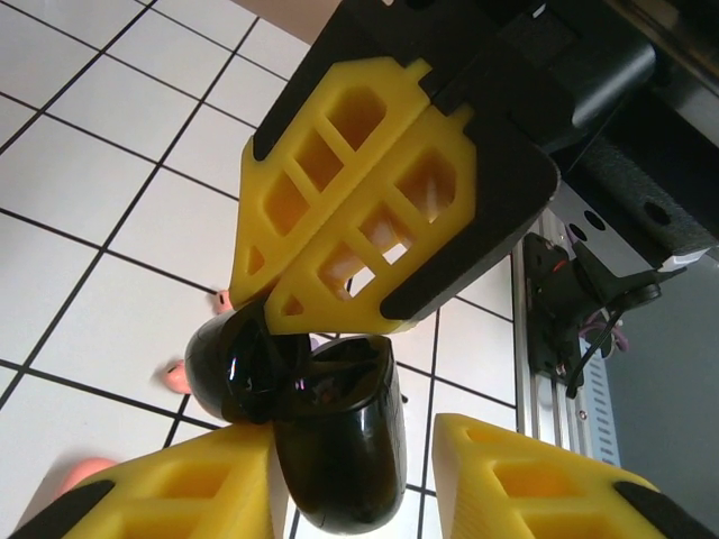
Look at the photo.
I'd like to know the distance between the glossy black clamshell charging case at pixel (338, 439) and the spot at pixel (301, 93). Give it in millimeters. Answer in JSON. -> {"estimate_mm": 65}
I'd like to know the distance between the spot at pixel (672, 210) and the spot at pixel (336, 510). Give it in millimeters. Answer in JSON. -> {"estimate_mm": 85}
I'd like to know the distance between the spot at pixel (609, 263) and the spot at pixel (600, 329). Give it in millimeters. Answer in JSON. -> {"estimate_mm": 474}
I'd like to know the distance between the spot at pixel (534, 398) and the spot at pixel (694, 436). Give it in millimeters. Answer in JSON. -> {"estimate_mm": 242}
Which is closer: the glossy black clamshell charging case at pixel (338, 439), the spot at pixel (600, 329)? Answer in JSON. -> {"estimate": "glossy black clamshell charging case at pixel (338, 439)"}
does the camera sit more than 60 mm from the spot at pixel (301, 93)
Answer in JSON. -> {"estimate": true}
